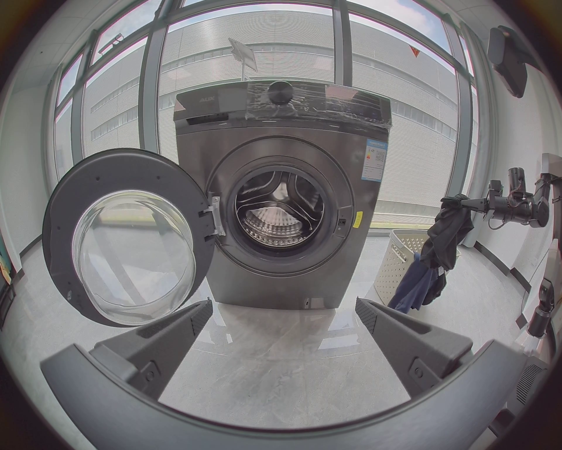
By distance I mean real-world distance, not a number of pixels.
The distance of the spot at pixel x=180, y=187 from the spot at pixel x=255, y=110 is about 25.6 cm.
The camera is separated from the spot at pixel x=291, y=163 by 38.1 cm.
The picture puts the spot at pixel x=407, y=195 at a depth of 120.7 cm.
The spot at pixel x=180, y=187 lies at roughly 31.7 cm from the camera.
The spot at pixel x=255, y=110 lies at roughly 30.8 cm from the camera.
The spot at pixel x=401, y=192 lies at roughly 119.2 cm from the camera.
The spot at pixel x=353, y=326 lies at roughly 57.3 cm from the camera.
